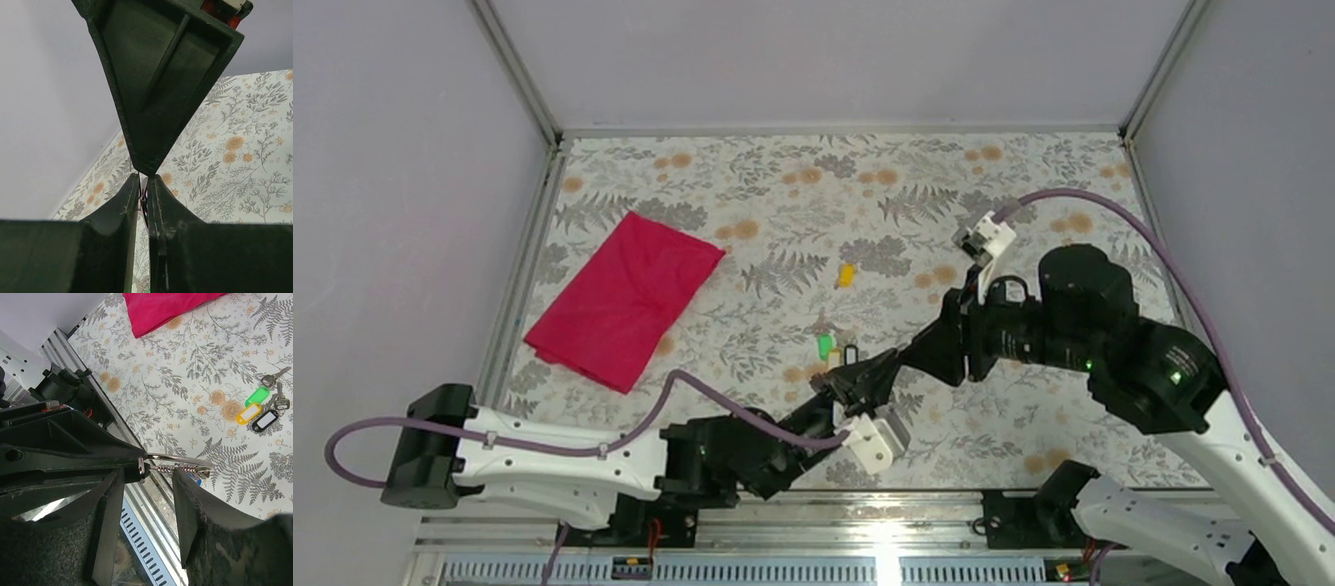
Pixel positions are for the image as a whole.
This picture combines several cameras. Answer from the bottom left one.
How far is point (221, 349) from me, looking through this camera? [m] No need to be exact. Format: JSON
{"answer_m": 0.48}

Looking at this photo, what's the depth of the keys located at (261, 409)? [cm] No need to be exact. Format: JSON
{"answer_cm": 42}

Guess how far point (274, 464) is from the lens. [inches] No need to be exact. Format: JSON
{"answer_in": 15}

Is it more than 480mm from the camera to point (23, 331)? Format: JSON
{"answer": true}

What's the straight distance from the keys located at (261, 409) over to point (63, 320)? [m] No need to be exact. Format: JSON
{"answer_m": 0.64}

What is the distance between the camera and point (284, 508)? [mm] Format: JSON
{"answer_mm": 370}

